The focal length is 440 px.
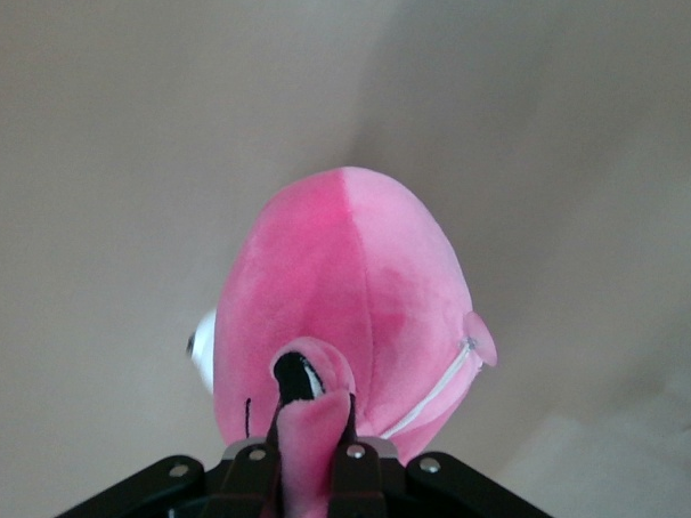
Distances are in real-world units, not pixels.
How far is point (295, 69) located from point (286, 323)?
1.044 feet

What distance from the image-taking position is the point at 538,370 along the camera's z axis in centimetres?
56.4

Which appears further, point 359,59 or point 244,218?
point 244,218

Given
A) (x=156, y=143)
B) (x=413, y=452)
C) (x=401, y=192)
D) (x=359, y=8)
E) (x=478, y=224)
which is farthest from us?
(x=478, y=224)

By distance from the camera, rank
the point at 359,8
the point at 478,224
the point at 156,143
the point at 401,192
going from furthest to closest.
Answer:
the point at 478,224, the point at 156,143, the point at 359,8, the point at 401,192

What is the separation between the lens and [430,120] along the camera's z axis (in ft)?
1.436

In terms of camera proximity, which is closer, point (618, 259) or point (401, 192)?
point (401, 192)

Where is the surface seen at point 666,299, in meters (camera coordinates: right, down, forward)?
(0.384, 0.048, 0.523)

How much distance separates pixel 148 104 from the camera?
1.411 feet

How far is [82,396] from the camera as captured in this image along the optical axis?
0.570 metres

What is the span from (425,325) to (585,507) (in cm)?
67.7

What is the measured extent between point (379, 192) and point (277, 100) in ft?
0.845

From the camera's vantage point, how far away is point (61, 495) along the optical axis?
63.7cm

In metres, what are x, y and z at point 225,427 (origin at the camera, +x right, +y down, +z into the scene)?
(-0.048, 0.067, 0.177)

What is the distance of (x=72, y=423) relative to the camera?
588 millimetres

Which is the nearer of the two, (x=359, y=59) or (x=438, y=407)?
(x=438, y=407)

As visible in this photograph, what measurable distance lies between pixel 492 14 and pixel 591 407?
0.505 m

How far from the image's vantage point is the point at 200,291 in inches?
20.24

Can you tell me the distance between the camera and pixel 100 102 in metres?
0.429

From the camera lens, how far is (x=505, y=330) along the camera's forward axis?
1.771 feet

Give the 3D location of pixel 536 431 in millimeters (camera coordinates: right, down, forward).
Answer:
(264, 239, 607)

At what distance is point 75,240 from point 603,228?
1.925 feet

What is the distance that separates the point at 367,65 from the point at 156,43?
19.9 cm
